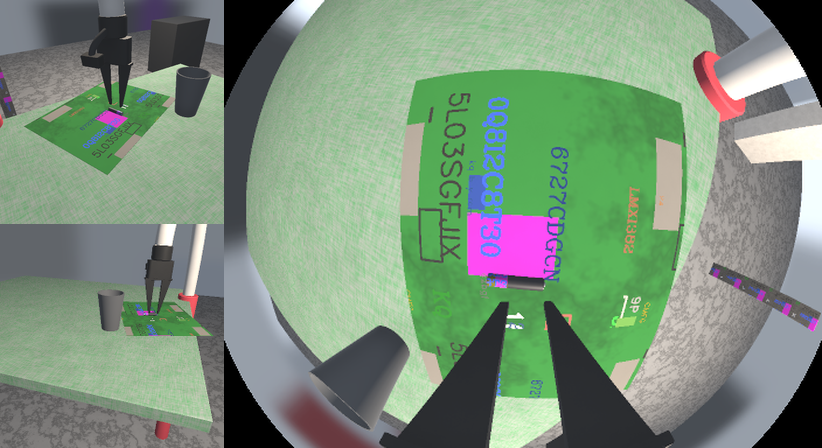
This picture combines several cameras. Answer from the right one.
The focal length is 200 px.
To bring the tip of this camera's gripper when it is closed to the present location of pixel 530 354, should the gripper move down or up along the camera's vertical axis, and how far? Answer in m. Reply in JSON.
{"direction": "down", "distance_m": 0.068}

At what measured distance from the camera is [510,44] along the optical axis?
0.129 meters

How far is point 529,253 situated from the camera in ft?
0.502

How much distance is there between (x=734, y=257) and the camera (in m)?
1.074

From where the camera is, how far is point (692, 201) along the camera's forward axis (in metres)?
0.142

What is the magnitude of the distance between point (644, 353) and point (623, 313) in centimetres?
7.7

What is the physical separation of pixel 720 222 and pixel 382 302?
1961 mm

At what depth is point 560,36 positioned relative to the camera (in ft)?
0.413

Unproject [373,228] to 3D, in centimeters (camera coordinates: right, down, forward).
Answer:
(-14.5, 0.5, 15.6)

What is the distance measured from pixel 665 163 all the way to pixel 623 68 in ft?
0.320

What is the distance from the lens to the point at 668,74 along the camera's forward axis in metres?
0.125

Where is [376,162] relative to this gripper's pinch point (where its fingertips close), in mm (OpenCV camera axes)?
(-142, -119, 3)

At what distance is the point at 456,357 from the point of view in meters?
0.171

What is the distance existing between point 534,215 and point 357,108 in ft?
0.740

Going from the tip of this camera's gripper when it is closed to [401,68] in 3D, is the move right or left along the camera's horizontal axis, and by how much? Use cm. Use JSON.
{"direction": "left", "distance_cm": 12.8}

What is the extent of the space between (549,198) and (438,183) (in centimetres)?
8.8

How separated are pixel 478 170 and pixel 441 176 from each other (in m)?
0.032

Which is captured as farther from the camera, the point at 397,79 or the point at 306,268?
the point at 306,268

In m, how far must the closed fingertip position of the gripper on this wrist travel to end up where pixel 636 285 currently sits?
0.100

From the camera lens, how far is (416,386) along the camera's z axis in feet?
0.612

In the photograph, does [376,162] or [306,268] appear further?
[306,268]

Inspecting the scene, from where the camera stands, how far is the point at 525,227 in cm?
15.0

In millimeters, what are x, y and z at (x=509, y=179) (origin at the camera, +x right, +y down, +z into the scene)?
(-10, -34, 146)

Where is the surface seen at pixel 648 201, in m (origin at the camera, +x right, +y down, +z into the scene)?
(0.105, -0.019, 0.144)
